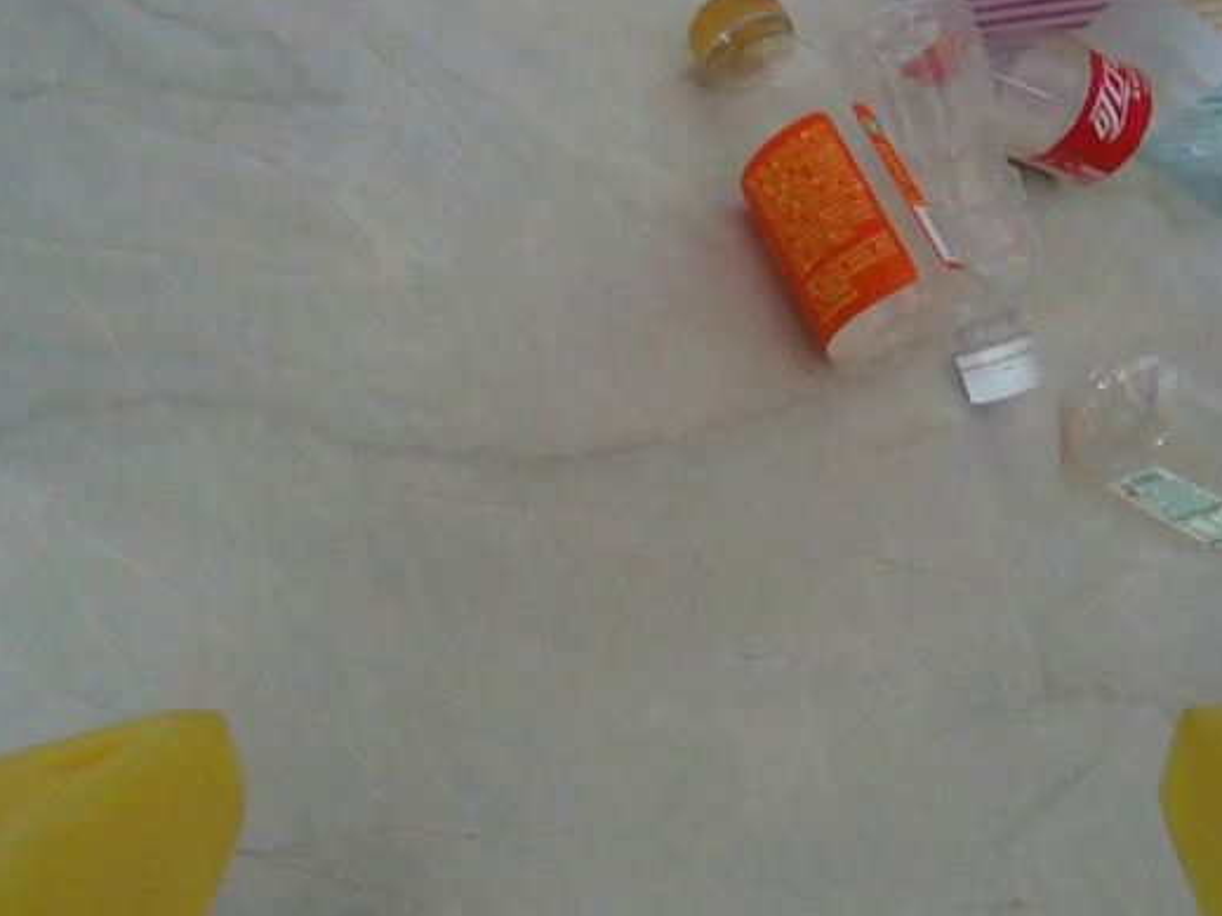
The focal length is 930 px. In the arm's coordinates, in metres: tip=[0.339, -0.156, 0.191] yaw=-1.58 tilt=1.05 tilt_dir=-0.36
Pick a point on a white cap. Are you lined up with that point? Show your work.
White cap: pixel (997, 373)
Spot straight below the gripper: (340, 847)
Error right in the image ≈ 0.220 m
Error up in the image ≈ 0.178 m
Image right, in the arm's axes = (cos(yaw), sin(yaw)) = (cos(-1.58), sin(-1.58)) = (-0.009, -1.000)
Image up, in the arm's axes = (-sin(yaw), cos(yaw)) = (1.000, -0.009)
Move = error right × image right + error up × image up = 0.220 × (-0.009, -1.000) + 0.178 × (1.000, -0.009) = (0.176, -0.222) m
Target = tip + move = (0.339, -0.156) + (0.176, -0.222) = (0.515, -0.378) m
Length of the move = √(0.176² + (-0.222)²) = 0.283 m
Lined up (within 0.02 m)? 0.283 ≥ 0.02, so no
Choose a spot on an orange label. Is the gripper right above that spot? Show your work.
Orange label: pixel (839, 253)
Spot straight below the gripper: (340, 847)
Error right in the image ≈ 0.124 m
Error up in the image ≈ 0.188 m
Image right, in the arm's axes = (cos(yaw), sin(yaw)) = (cos(-1.58), sin(-1.58)) = (-0.009, -1.000)
Image up, in the arm's axes = (-sin(yaw), cos(yaw)) = (1.000, -0.009)
Move = error right × image right + error up × image up = 0.124 × (-0.009, -1.000) + 0.188 × (1.000, -0.009) = (0.187, -0.126) m
Target = tip + move = (0.339, -0.156) + (0.187, -0.126) = (0.526, -0.282) m
Length of the move = √(0.187² + (-0.126)²) = 0.225 m
Lined up (within 0.02 m)? 0.225 ≥ 0.02, so no
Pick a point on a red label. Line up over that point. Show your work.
Red label: pixel (1107, 135)
Spot straight below the gripper: (340, 847)
Error right in the image ≈ 0.293 m
Error up in the image ≈ 0.319 m
Image right, in the arm's axes = (cos(yaw), sin(yaw)) = (cos(-1.58), sin(-1.58)) = (-0.009, -1.000)
Image up, in the arm's axes = (-sin(yaw), cos(yaw)) = (1.000, -0.009)
Move = error right × image right + error up × image up = 0.293 × (-0.009, -1.000) + 0.319 × (1.000, -0.009) = (0.316, -0.296) m
Target = tip + move = (0.339, -0.156) + (0.316, -0.296) = (0.655, -0.452) m
Length of the move = √(0.316² + (-0.296)²) = 0.433 m
Already lined up (within 0.02 m)? 0.433 ≥ 0.02, so no
